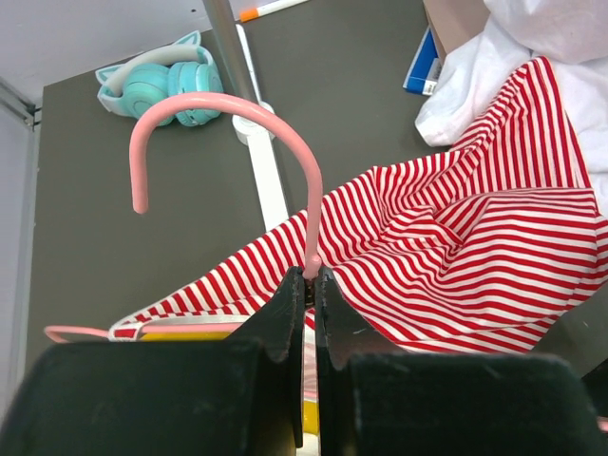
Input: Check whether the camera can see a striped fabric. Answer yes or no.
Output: yes
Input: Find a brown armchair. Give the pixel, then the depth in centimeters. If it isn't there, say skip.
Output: skip
